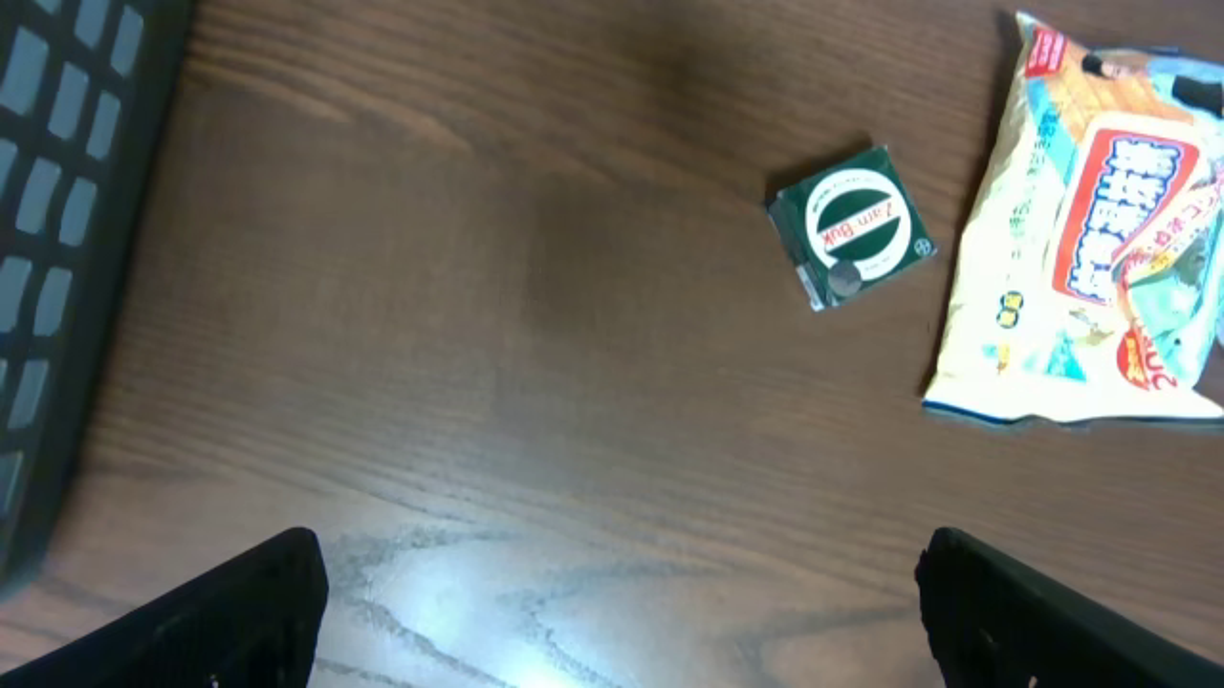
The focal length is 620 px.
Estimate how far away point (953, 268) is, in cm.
33.4
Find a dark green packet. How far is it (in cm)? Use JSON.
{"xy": [848, 220], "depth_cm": 30.3}
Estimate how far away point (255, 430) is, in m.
0.291
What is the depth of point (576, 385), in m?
0.309
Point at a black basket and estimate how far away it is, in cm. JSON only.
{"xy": [90, 50], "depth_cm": 22.9}
